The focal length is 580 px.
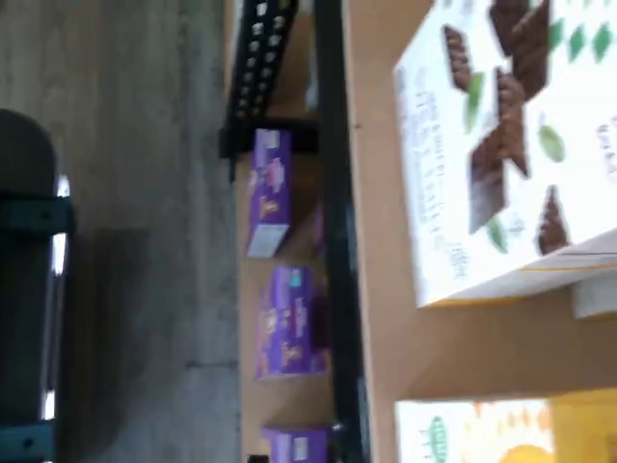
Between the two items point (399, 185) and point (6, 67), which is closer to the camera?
point (399, 185)

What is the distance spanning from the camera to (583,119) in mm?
183

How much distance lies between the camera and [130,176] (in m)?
1.062

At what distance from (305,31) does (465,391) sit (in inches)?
36.42

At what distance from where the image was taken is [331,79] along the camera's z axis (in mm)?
380

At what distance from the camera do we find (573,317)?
1.099 feet

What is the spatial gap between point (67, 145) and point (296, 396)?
605 mm

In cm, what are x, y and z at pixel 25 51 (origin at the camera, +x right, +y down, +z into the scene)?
(-54.0, -35.3, 108.4)

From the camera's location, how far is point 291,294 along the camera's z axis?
0.769 m

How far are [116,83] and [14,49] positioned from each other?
190 millimetres

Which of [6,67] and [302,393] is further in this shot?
[6,67]

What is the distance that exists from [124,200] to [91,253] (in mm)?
111

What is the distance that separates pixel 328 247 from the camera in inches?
14.71

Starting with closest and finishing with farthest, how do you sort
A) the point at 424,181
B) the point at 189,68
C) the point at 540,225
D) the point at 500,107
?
the point at 540,225 → the point at 500,107 → the point at 424,181 → the point at 189,68

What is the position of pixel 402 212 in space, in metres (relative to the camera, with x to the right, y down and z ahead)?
(0.049, -0.017, 0.328)

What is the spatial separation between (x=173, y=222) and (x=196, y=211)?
0.151 feet

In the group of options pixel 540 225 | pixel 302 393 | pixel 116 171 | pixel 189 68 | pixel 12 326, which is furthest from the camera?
pixel 189 68

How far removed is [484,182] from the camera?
241 mm

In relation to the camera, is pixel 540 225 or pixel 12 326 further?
pixel 12 326

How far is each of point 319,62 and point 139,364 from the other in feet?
2.379

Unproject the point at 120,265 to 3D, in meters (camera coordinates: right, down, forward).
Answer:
(-0.342, 0.041, 1.015)

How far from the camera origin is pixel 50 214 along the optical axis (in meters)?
0.655

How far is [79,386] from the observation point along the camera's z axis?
94.8cm
